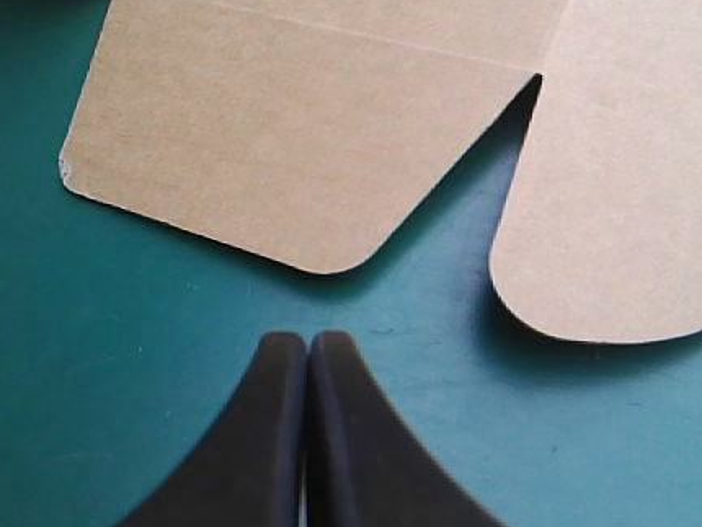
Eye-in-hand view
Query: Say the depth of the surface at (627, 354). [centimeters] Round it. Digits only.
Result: 25
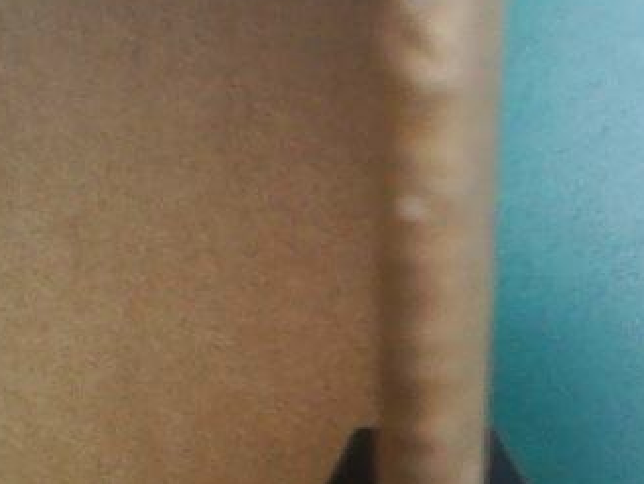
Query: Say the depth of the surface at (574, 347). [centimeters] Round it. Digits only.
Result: 32
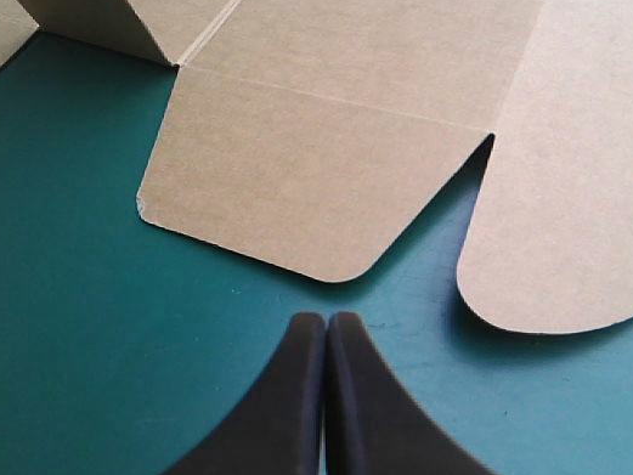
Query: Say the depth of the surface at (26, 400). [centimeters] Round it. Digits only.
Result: 25
